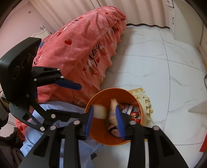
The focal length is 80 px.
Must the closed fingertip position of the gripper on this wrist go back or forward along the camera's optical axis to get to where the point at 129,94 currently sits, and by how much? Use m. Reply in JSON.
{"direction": "forward", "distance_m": 0.153}

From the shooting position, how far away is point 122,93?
0.33 metres

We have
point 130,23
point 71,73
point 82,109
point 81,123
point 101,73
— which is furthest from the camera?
point 130,23

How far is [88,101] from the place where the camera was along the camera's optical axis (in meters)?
0.52

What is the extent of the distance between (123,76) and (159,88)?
0.35m

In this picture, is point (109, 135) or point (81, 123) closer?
point (81, 123)

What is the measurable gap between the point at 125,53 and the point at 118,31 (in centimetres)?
27.5

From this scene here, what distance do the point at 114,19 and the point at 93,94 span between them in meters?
0.78

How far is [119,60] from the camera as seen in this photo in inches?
33.39

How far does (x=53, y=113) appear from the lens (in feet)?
0.34

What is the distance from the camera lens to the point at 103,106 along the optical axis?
420mm

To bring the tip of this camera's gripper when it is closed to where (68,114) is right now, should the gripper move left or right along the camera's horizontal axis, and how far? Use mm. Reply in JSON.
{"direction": "left", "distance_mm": 58}

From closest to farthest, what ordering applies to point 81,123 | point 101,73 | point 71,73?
1. point 81,123
2. point 71,73
3. point 101,73

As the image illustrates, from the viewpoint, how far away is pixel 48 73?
146 millimetres

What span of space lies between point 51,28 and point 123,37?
7.539 feet

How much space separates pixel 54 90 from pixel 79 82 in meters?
0.18

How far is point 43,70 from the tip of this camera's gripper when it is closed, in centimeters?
15.5

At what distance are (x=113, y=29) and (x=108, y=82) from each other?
573 mm

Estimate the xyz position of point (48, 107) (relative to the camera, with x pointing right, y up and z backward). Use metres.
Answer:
(-0.212, -0.079, -0.253)

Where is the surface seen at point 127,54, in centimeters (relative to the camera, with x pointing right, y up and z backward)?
(27.6, 38.0, -84.6)

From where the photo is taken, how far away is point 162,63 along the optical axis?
2.042ft

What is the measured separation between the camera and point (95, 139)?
235mm

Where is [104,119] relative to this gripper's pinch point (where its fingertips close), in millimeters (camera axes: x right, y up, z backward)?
(10, -180, -375)

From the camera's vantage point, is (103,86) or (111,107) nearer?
(111,107)

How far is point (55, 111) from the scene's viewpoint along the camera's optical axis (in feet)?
0.35

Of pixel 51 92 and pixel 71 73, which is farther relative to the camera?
pixel 71 73

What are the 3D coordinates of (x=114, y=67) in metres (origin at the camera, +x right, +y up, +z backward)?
(0.120, 0.213, -0.828)
